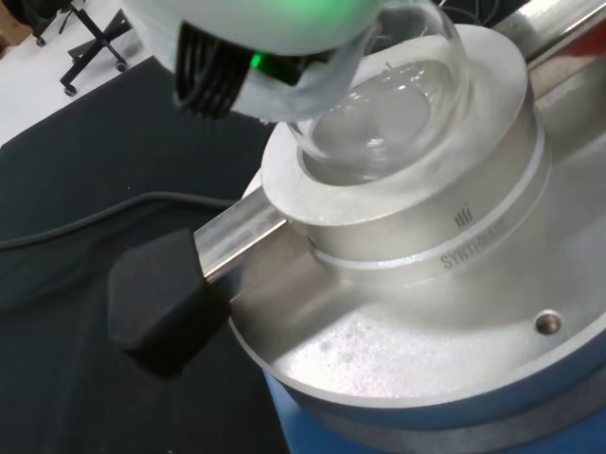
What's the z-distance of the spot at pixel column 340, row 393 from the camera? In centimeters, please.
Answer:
Relative to the camera, the spot at pixel column 340, row 393 sits at a depth of 14.5 centimeters.
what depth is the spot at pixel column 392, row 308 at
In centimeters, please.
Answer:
Seen from the camera, the spot at pixel column 392, row 308 lies at a depth of 15.3 centimeters.
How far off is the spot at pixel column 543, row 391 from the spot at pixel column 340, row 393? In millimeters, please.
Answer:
From the spot at pixel column 340, row 393 to the spot at pixel column 543, row 391 it is 47 millimeters.
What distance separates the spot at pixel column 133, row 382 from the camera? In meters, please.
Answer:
The estimated depth of the spot at pixel column 133, row 382 from the camera is 0.339 meters.
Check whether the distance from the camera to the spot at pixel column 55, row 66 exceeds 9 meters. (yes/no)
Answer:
no
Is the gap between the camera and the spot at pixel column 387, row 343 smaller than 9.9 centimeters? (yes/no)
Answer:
no
